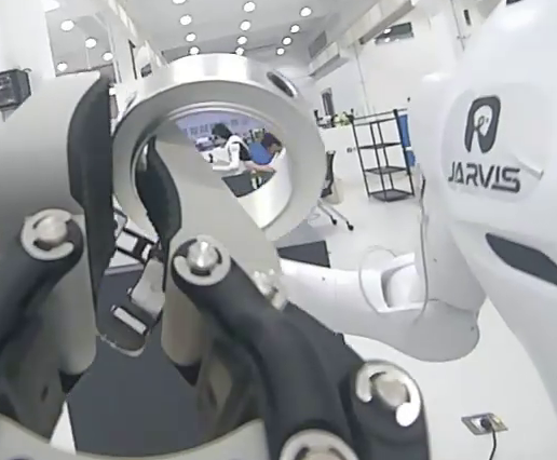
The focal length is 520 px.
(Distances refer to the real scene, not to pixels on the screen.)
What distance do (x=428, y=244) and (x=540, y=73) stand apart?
39.8 cm

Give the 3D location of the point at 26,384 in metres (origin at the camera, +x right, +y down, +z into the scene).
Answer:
(-0.038, 0.025, 0.079)

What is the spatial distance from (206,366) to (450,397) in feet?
8.35

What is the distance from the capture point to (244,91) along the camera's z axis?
4.64 inches

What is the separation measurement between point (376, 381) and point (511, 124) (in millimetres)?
238

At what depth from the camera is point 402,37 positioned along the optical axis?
791.8 centimetres

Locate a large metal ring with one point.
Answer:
[307, 158]

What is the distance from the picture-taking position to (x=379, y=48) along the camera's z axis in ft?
25.29

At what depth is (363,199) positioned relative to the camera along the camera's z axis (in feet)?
22.05

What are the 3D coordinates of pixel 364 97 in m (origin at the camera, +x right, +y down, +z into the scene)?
(1.198, -1.835, 7.574)

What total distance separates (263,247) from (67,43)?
824.5 centimetres

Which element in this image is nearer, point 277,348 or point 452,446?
point 277,348

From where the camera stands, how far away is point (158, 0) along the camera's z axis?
756.6cm

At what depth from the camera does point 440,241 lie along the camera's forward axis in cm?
64.5

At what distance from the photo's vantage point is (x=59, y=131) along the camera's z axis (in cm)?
9.4

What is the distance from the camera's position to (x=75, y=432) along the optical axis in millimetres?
1411

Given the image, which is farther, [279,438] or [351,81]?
[351,81]

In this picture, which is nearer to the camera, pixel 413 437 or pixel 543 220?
pixel 413 437
